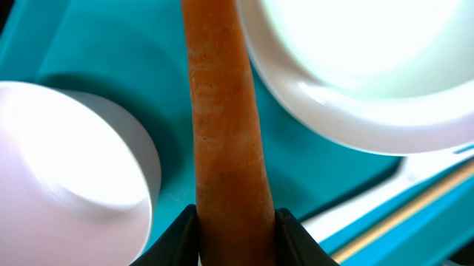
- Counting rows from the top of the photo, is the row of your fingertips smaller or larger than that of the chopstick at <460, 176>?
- The row number is larger for the fingertips.
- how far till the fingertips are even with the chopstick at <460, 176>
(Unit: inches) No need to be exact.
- Close to 2 inches.
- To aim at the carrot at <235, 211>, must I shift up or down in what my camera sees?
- Up, in the image.
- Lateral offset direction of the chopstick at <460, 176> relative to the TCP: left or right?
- right
